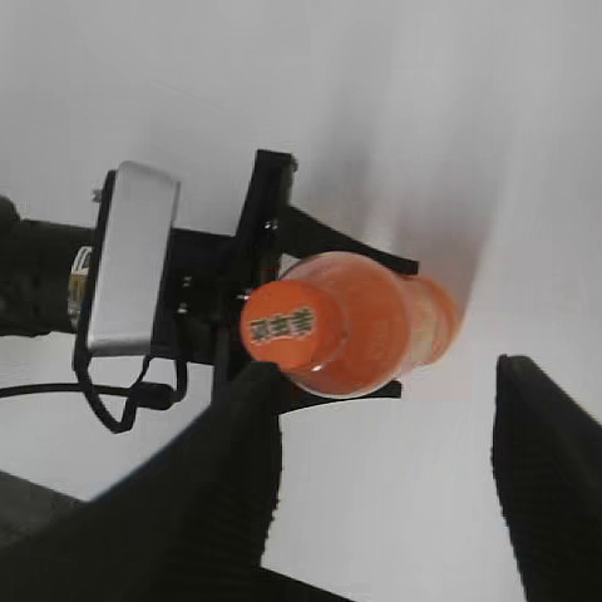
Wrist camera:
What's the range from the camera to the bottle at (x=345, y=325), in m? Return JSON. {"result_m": 0.212}
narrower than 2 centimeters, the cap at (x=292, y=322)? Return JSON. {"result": false}
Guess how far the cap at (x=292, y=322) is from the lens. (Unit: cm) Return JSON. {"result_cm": 19.7}
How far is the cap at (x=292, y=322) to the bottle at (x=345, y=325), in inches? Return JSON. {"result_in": 0.9}
